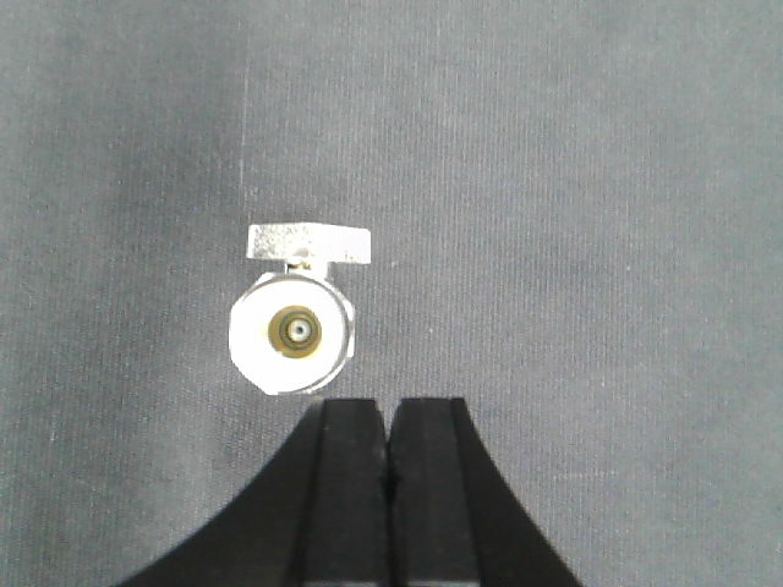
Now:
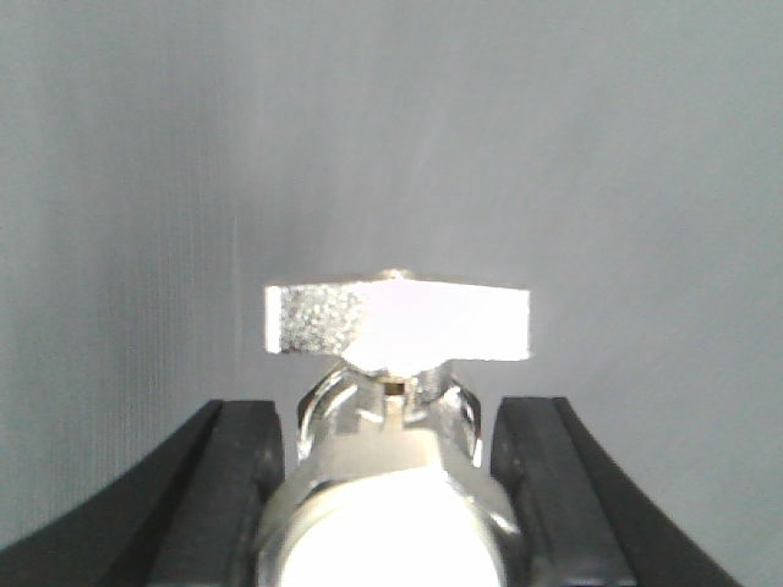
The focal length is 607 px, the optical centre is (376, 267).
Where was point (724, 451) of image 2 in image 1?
[706, 344]
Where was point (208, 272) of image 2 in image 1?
[227, 92]
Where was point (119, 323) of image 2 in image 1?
[132, 129]
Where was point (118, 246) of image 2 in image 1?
[137, 50]
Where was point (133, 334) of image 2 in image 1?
[146, 143]
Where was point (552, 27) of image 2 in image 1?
out of view
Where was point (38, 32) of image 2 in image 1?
out of view
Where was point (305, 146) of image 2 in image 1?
out of view
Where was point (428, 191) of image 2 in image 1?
[464, 43]
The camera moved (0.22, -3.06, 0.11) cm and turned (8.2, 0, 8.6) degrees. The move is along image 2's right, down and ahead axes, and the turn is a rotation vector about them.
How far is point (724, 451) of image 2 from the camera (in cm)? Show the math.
Same point in image 1: (706, 344)
Lens distortion: small
Without the rotation = (706, 344) rotated by (-8.2, 0, -8.6) degrees = (728, 382)
Shift in y = 382 - 451 = -69 px
Pixels from centre = 382 - 267 = 115 px
Depth = (focal length * move down - pixels from centre * move ahead) / shift = (607 * (-3.06) - 115 * 0.11) / (-69) = (-1857.42 - 12.65) / (-69) = -1870.07 / (-69) = 27.1 cm
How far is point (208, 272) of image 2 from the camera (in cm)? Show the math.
Same point in image 1: (227, 92)
Lens distortion: small
Without the rotation = (227, 92) rotated by (-8.2, 0, -8.6) degrees = (214, 206)
Shift in y = 206 - 272 = -66 px
Pixels from centre = 206 - 267 = -61 px
Depth = (focal length * move down - pixels from centre * move ahead) / shift = (607 * (-3.06) - (-61) * 0.11) / (-66) = (-1857.42 - (-6.71)) / (-66) = -1850.71 / (-66) = 28.0 cm
